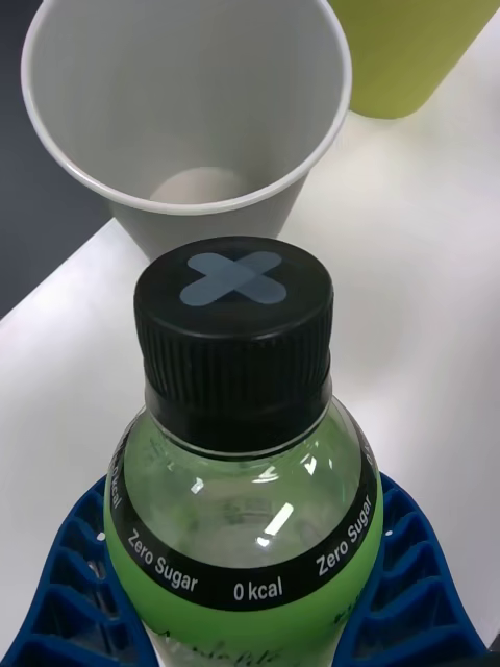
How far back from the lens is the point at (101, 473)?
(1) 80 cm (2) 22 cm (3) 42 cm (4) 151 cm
(3)

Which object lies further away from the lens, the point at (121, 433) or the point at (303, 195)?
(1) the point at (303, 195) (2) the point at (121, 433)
(1)

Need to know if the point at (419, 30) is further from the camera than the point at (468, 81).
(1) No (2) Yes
(1)

